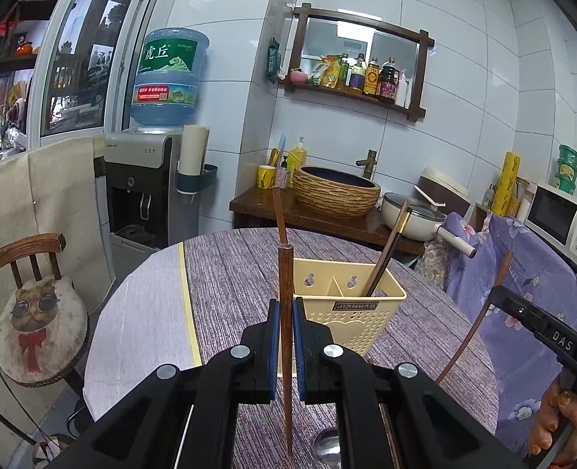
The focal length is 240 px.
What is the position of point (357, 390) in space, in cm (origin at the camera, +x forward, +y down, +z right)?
(5.5, 4.3, 2.0)

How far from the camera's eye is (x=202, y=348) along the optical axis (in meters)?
0.302

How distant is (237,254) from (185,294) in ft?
0.600

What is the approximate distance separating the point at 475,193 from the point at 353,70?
0.978 m

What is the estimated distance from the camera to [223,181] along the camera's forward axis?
3.113 feet

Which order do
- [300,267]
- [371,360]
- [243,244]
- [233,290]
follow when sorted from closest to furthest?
[300,267] → [371,360] → [233,290] → [243,244]

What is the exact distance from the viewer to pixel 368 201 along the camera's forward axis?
2.951 feet

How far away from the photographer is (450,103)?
0.951 meters

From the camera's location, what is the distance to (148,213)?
30.00 inches

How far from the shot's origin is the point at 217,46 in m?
0.720

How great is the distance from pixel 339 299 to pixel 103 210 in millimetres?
977

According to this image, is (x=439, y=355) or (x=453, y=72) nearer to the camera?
(x=439, y=355)

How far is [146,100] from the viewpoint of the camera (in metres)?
0.616

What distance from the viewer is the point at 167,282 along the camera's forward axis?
1.340ft

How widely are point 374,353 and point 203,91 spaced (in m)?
1.029

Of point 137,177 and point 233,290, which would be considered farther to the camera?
point 137,177

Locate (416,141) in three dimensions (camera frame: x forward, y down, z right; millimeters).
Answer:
(1088, -503, 682)

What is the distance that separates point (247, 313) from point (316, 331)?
0.325m

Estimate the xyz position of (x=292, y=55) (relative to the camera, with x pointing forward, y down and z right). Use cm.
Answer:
(100.6, -94.5, 2.2)

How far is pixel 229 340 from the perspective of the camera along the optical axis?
0.328 m

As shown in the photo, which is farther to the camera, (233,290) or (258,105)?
(258,105)

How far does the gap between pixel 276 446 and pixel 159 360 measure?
0.190 meters

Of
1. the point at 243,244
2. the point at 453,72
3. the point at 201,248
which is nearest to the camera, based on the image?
the point at 201,248
